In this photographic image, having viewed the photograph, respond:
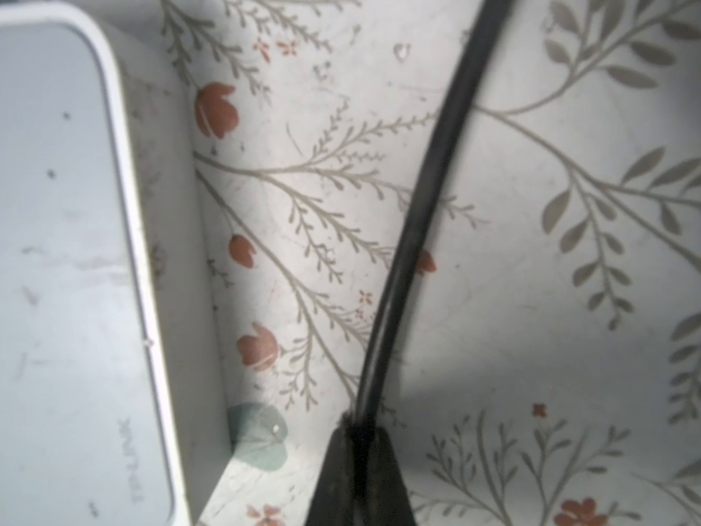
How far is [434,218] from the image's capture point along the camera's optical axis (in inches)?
3.27

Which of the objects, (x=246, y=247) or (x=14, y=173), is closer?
(x=14, y=173)

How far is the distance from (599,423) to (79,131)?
130mm

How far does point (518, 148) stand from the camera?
0.255 feet

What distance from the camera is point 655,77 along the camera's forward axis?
7.2 centimetres

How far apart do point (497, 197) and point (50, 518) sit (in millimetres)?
122

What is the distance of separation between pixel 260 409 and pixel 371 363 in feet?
0.112

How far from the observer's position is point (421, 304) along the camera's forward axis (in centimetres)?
8.8

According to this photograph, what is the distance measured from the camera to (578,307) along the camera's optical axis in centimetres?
8.5

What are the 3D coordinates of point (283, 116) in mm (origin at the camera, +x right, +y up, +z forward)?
(-15, 32, 81)

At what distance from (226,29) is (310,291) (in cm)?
5.9

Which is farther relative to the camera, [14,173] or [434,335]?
[434,335]

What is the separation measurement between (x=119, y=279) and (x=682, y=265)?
0.400 ft

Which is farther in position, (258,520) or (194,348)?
(258,520)

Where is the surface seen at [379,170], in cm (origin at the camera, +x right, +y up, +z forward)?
(0.7, 2.0, 8.2)

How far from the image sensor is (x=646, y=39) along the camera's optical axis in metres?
0.071

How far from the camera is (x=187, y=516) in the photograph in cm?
8.2

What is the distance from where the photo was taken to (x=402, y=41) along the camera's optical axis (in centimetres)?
7.5

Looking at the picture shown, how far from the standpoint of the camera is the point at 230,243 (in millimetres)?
89

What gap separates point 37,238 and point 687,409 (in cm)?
15.0

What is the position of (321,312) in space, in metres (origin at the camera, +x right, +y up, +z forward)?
(-0.007, -0.011, 0.091)
